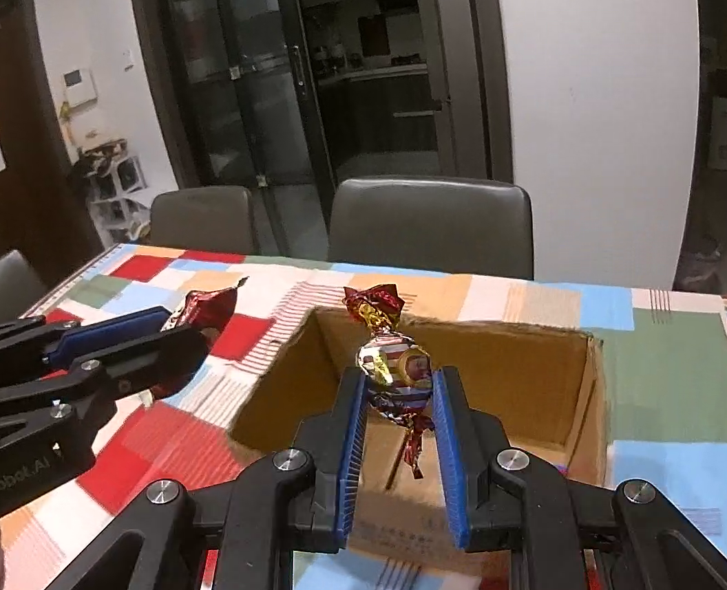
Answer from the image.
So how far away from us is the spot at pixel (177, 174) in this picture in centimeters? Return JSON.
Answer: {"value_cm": 186.8}
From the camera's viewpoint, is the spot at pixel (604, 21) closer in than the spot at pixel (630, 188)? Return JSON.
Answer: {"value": true}
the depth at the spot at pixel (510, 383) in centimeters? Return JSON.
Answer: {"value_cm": 32.2}
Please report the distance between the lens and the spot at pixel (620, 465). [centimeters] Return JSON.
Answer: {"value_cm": 31.8}
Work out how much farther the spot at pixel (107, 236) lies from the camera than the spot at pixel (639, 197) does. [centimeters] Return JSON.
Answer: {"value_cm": 97.5}
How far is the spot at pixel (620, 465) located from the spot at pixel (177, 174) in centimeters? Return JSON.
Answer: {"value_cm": 206.3}
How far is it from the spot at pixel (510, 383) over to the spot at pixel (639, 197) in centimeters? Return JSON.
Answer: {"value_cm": 112.3}
